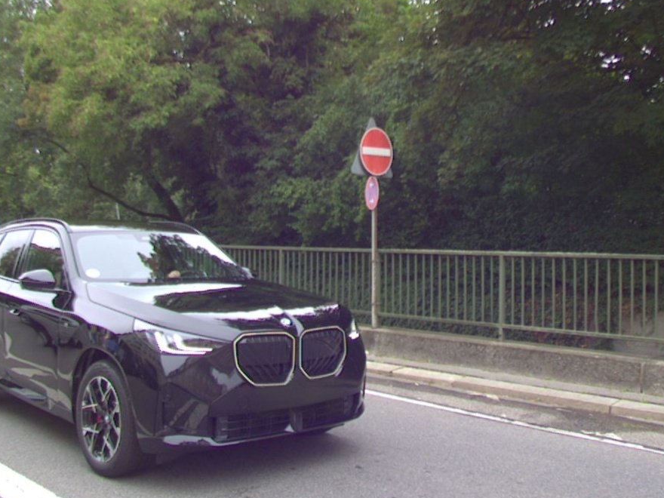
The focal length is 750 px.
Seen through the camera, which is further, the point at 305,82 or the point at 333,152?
the point at 305,82

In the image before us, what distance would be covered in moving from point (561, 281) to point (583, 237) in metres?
1.14

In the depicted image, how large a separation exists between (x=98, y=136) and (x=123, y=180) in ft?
26.2

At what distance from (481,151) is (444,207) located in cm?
225

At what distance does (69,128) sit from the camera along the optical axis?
16904 millimetres

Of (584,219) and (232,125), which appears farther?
(232,125)

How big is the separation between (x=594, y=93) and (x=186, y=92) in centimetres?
1026

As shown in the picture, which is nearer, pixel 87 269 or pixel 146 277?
pixel 87 269

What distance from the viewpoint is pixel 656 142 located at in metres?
13.5

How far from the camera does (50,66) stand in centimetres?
2147

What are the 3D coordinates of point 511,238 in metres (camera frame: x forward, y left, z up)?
(15.42, -3.67, 0.22)

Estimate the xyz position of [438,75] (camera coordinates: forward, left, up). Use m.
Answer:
(10.57, -1.50, 2.38)

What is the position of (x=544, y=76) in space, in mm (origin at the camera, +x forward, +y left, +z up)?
(16762, -4748, 3746)

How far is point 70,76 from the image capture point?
58.2ft

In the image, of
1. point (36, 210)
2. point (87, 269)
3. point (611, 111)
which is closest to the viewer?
point (87, 269)

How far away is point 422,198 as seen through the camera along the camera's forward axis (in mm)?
16347

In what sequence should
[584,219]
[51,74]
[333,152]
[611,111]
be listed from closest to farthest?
[611,111], [584,219], [333,152], [51,74]

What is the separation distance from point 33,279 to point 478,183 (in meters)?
11.6

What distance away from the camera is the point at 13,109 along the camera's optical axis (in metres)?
25.3

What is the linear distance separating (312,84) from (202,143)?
5158mm

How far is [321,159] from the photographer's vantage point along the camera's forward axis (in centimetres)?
1828

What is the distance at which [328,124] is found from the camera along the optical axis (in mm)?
17072

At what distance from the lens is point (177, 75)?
1660 centimetres
